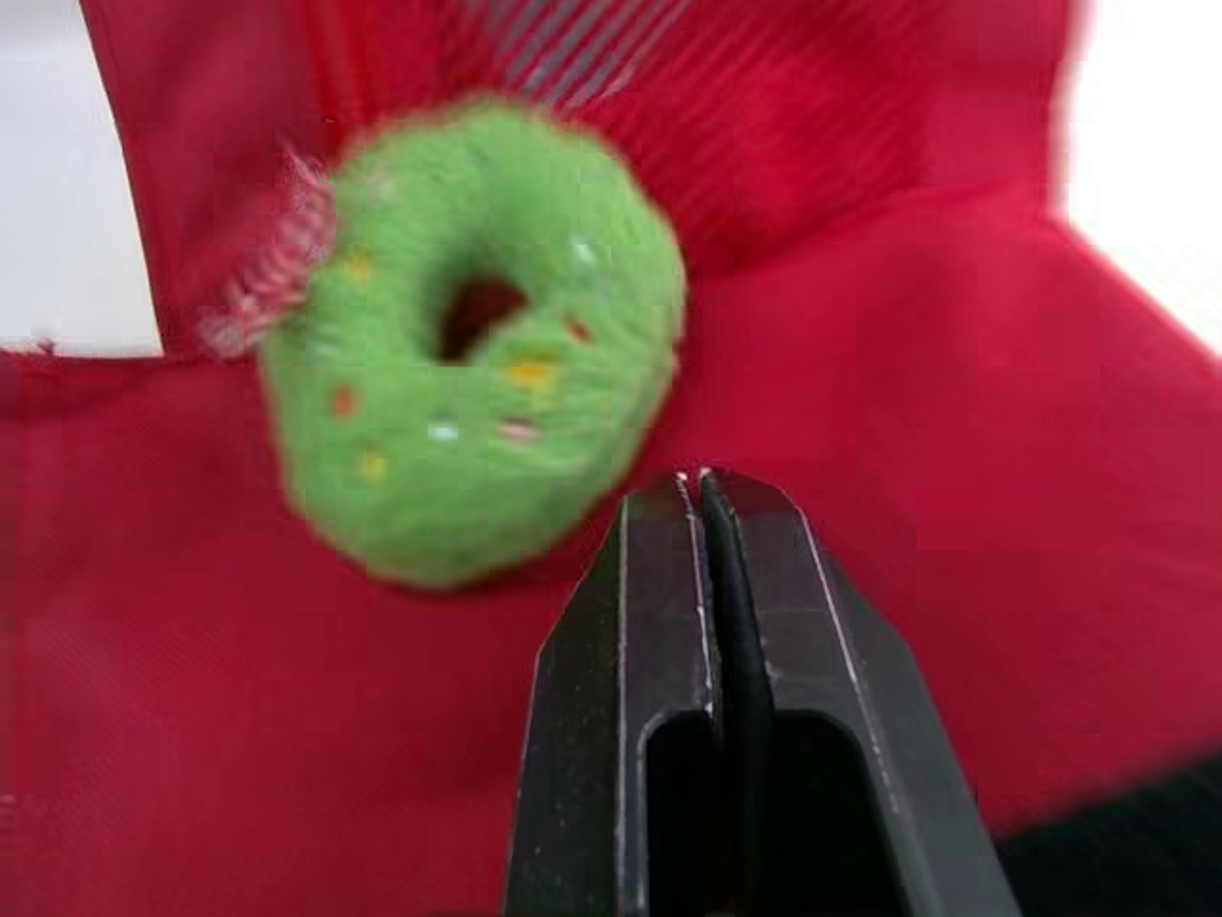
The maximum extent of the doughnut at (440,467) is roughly 6.9 cm.
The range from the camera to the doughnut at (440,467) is 8.9 cm.
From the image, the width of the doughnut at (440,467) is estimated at 4.9 cm.
